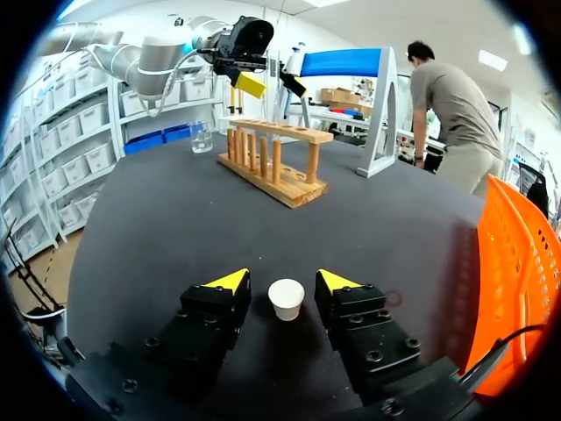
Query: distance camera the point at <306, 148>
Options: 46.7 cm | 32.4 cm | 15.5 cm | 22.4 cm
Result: 46.7 cm
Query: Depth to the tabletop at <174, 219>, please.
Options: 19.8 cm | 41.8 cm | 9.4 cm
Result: 19.8 cm
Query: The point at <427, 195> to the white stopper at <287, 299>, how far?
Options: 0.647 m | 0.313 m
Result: 0.313 m
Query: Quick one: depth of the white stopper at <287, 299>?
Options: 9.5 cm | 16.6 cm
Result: 9.5 cm
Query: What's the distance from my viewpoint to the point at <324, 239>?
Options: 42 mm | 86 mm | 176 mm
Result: 176 mm
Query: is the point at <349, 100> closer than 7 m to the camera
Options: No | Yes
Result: Yes
